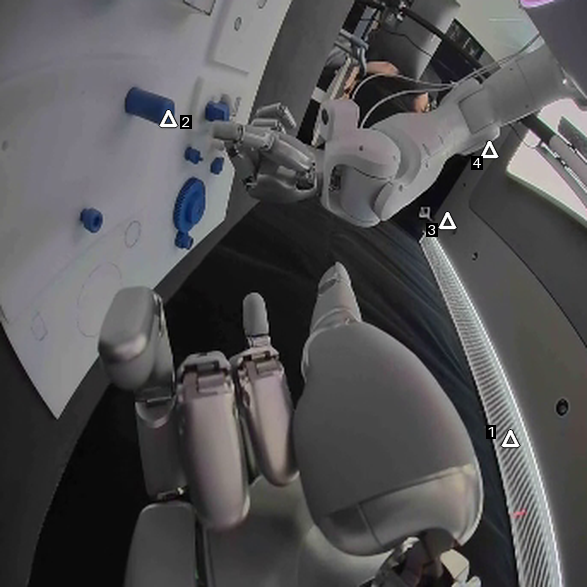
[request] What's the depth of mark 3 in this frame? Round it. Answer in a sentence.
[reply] The estimated depth of mark 3 from the camera is 2.5 meters.
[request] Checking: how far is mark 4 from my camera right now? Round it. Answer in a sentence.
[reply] From the viewpoint of this photo, mark 4 is 1.9 meters away.
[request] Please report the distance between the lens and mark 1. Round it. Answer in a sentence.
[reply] Mark 1 appears at a camera distance of 0.8 meters.
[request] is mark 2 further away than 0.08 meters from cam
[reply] Yes
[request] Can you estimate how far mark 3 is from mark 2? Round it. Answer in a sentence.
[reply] In the real scene, mark 2 and mark 3 are separated by 3.1 meters, point to point.
